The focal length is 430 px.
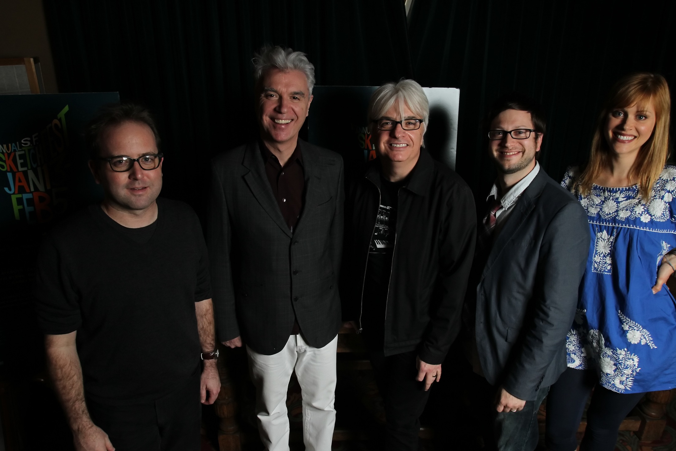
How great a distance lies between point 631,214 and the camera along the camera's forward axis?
5.06 ft

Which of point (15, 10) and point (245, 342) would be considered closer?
point (245, 342)

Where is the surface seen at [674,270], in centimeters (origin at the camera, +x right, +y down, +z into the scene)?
(124, 17, 157)

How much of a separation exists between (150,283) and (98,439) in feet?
1.78

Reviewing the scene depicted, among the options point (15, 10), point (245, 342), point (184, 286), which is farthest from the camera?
point (15, 10)

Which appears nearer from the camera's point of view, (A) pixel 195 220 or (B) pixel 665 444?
(A) pixel 195 220

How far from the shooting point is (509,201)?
156 centimetres

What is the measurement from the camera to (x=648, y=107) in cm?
153

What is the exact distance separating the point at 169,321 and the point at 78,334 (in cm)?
27

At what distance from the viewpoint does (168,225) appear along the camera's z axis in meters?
1.44

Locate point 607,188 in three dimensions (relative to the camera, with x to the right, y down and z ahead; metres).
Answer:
(1.01, -0.14, 1.61)

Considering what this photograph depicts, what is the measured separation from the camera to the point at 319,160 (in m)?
1.74

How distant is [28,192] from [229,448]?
5.22ft

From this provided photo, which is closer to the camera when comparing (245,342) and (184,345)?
(184,345)

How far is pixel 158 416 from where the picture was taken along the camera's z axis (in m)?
1.48

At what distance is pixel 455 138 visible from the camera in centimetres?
238

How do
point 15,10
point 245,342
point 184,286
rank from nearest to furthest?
point 184,286
point 245,342
point 15,10

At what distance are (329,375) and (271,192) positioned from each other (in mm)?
863

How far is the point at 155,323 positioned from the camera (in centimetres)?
140

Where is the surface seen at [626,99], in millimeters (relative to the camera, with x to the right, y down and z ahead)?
(1036, -452, 1549)

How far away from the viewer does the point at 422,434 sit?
228 centimetres

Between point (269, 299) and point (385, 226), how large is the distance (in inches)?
21.5

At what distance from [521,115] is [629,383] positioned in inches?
42.7
